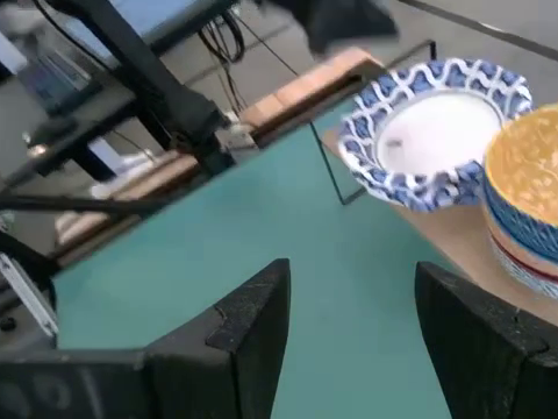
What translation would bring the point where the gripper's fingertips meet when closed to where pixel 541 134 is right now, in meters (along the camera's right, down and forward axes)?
(0.167, -0.074, 0.147)

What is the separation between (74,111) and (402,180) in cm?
102.8

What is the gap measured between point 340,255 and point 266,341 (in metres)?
0.514

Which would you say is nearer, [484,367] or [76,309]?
[484,367]

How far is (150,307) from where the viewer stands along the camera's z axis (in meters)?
0.639

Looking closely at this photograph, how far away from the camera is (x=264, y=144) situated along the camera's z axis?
2.623 ft

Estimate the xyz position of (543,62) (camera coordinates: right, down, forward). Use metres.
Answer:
(1.441, -0.806, 1.902)

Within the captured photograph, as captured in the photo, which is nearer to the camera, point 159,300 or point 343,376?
point 343,376

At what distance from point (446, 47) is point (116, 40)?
223.5 centimetres

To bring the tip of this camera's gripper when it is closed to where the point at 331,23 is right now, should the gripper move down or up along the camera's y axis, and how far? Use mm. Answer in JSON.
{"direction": "up", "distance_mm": 184}

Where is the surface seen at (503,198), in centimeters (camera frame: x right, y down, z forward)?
(13.9, -0.7, 21.8)

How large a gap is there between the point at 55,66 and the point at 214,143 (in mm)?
830

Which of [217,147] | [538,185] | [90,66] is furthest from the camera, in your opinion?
[90,66]

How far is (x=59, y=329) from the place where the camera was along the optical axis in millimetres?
674

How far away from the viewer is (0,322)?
0.761 metres

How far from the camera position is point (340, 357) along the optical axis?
48.8cm

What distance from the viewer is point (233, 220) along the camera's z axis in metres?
0.697

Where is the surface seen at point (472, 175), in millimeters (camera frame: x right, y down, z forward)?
(169, -30, 313)

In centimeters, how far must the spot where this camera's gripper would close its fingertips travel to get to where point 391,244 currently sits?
48.0

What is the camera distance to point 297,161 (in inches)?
29.08

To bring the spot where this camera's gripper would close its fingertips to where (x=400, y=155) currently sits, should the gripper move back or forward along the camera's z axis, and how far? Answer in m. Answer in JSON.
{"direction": "forward", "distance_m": 0.321}

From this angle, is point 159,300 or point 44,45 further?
point 44,45

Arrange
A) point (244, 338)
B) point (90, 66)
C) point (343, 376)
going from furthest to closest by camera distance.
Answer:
point (90, 66), point (343, 376), point (244, 338)

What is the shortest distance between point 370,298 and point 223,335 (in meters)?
0.489

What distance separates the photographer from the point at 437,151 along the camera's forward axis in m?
0.411

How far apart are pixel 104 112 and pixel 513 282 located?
3.384ft

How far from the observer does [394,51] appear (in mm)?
2396
